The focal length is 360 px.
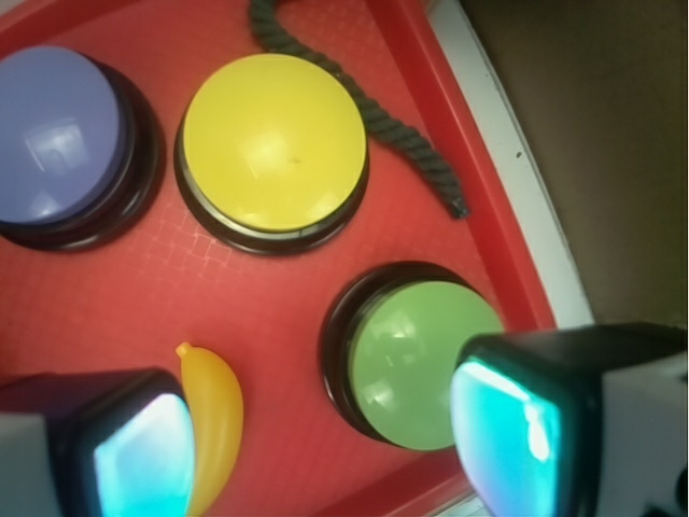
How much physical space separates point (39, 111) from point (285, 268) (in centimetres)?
10.7

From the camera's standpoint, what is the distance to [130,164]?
0.425 feet

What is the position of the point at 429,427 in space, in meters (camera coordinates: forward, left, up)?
(0.139, -0.040, -0.065)

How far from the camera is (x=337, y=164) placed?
5.24 inches

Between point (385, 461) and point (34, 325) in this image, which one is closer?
point (34, 325)

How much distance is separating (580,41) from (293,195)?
140mm

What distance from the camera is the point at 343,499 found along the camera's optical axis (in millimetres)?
165

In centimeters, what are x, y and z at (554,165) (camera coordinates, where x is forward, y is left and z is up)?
(17.9, -11.9, 5.1)

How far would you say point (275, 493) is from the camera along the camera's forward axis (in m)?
0.16

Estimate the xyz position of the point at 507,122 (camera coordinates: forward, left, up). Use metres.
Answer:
(0.186, -0.097, 0.076)

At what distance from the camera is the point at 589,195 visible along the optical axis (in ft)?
0.55

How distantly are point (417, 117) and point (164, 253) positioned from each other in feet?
0.44

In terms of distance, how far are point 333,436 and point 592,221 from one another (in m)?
0.17

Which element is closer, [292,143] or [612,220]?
[292,143]

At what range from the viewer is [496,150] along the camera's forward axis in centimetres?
18.4

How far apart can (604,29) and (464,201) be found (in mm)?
89

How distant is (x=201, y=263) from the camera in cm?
15.2

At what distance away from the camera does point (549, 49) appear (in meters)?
0.15

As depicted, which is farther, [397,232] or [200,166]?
[397,232]

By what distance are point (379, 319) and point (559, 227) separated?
0.427 ft

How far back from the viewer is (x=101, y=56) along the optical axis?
0.14 metres
